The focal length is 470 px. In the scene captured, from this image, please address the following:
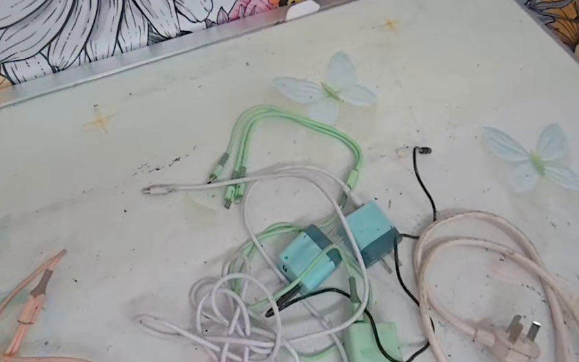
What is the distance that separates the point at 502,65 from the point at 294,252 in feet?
1.263

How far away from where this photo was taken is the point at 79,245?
407 millimetres

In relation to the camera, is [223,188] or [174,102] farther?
[174,102]

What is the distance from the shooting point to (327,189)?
473mm

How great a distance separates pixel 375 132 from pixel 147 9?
0.286 meters

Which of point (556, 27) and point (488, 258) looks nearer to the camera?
point (488, 258)

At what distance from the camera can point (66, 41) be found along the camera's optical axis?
0.502m

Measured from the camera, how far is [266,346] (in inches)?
14.11

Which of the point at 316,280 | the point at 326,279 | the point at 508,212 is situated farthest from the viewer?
the point at 508,212

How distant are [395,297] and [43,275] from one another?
30.3 centimetres

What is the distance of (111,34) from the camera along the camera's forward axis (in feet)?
1.724

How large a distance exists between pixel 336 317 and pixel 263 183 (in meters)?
0.141

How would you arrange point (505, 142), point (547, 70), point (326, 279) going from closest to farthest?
point (326, 279) → point (505, 142) → point (547, 70)

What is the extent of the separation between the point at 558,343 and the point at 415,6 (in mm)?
424

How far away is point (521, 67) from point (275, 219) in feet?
1.266

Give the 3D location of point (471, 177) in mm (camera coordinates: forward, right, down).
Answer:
(506, 194, -3)

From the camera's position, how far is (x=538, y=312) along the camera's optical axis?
439 millimetres

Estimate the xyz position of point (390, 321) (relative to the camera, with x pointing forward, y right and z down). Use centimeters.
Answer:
(41.4, 8.9, 11.6)

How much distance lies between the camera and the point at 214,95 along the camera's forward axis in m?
0.514

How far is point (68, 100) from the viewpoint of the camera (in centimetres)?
48.3

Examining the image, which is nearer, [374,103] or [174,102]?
[174,102]

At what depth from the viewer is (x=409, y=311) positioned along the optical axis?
1.382 ft

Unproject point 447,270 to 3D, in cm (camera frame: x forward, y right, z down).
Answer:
(44.7, 14.9, 8.0)
